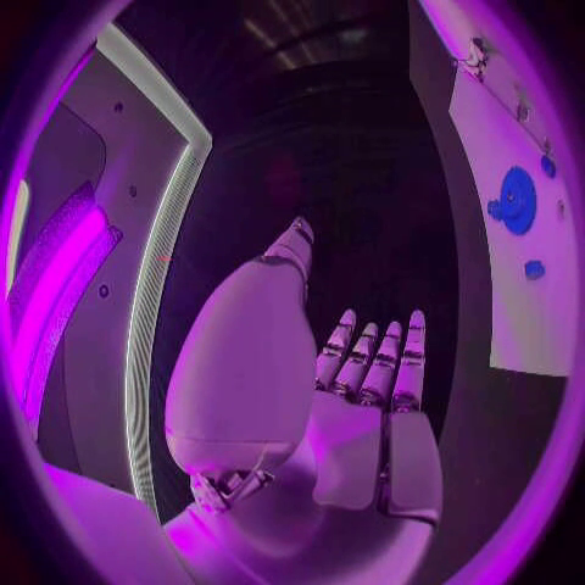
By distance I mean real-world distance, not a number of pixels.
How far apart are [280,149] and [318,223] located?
2.138 feet

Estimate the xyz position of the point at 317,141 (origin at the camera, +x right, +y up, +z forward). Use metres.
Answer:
(0.151, 0.802, 0.930)

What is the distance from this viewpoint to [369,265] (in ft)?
2.145

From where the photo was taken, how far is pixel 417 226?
1.979ft

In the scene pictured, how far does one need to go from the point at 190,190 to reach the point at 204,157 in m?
0.453

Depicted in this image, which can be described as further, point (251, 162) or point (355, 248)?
point (251, 162)

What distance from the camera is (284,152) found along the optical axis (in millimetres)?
1015

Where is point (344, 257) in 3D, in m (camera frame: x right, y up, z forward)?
(0.215, 0.121, 0.700)

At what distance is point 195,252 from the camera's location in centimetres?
111.6

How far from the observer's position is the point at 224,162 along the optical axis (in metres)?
1.321

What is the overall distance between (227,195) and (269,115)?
81.4 cm

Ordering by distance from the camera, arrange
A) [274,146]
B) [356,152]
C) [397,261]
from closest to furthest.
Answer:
[397,261]
[356,152]
[274,146]

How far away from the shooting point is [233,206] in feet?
3.520

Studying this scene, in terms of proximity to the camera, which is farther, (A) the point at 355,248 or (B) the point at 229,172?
(B) the point at 229,172

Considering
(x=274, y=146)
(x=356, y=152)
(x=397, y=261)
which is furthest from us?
(x=274, y=146)

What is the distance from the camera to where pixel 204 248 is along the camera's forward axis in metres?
1.087

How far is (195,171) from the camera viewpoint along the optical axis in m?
1.488

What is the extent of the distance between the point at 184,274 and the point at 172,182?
3.082 feet

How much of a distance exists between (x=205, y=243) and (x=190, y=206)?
57.1 centimetres

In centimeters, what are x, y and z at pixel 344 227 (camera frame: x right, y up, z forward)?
(23.3, 24.6, 74.0)

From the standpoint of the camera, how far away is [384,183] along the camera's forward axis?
2.318ft

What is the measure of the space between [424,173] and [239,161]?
1.355m

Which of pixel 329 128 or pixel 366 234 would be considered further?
pixel 329 128
